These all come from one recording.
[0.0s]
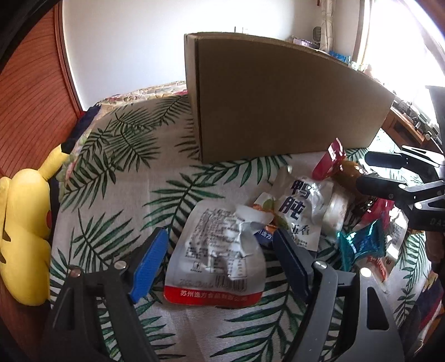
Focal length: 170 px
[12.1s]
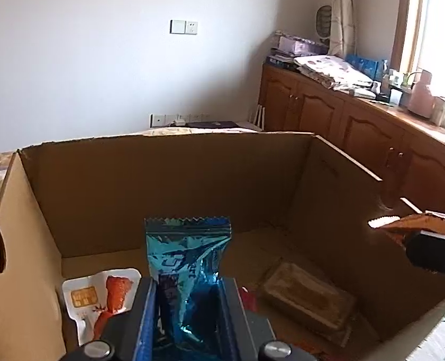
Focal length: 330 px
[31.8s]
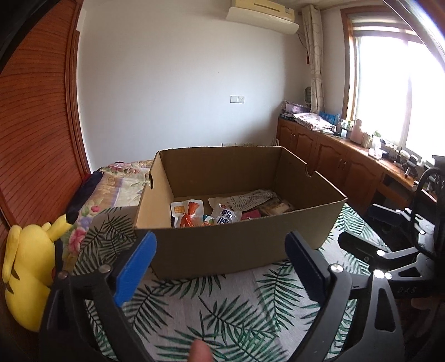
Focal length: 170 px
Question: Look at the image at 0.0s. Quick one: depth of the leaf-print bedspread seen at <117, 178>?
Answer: Approximately 6.4 in.

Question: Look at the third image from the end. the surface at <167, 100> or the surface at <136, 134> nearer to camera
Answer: The surface at <136, 134>.

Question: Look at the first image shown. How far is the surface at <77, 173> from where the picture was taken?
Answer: Approximately 6.5 in.

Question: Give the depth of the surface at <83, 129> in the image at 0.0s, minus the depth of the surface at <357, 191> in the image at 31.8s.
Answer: -19.9 in.

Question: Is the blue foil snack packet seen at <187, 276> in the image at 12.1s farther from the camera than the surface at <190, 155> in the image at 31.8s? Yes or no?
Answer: No.

